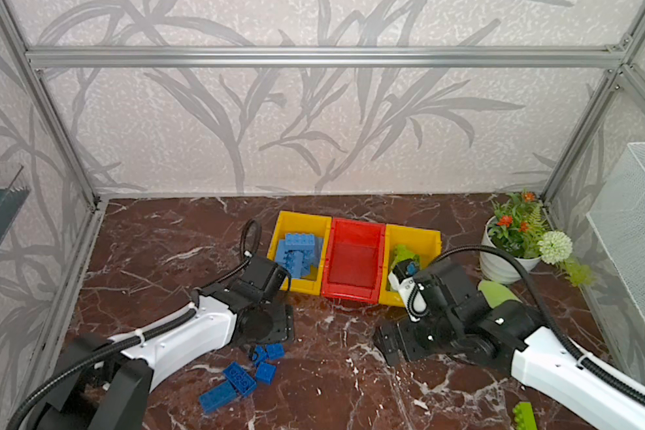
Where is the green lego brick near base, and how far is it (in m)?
(525, 419), 0.842 m
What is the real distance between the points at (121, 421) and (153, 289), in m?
0.62
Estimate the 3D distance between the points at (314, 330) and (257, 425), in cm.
21.9
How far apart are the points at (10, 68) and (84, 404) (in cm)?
75.6
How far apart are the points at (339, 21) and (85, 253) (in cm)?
77.6
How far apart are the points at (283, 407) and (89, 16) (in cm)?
82.5
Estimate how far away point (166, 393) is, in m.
0.91
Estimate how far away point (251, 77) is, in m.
1.02
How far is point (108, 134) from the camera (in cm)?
112.5
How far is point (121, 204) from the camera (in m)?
1.22
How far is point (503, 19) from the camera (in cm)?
93.1
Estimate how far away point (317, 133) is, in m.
1.13
